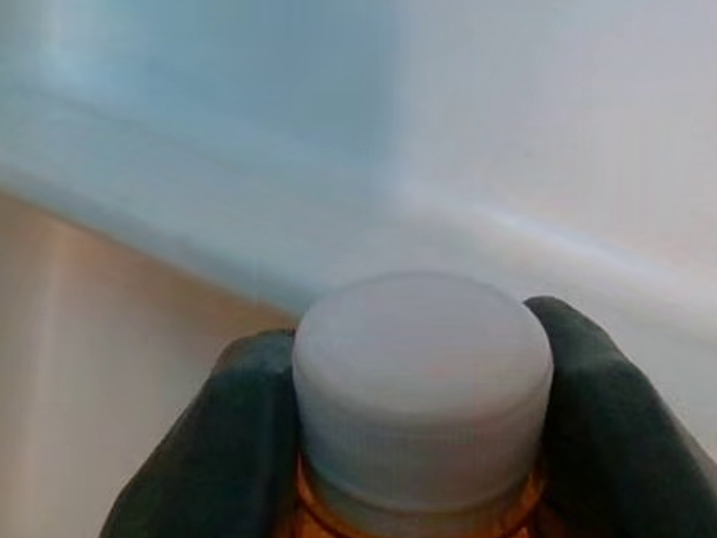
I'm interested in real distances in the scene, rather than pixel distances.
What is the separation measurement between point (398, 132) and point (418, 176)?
0.035 feet

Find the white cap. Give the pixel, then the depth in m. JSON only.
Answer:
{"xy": [421, 376], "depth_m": 0.069}

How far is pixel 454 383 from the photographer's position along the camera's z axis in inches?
2.68

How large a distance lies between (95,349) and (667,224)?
0.518 ft

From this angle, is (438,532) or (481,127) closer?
(438,532)

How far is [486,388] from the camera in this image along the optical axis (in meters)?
0.068

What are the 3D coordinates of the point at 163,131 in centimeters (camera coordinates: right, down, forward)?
(-4.9, -3.4, 17.4)

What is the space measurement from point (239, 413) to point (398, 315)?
0.022 metres

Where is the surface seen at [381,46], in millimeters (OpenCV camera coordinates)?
(5, -48, 150)

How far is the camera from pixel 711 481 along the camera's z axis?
60mm

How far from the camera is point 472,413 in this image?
0.066m

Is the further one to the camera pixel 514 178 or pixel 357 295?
pixel 514 178

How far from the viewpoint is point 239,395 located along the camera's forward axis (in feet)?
0.226

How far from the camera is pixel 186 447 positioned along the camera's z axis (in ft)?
0.213

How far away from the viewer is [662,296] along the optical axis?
0.140 m

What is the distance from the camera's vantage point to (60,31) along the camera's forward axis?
7.06 inches

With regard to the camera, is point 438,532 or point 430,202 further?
point 430,202

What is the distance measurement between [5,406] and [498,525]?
7.53 inches
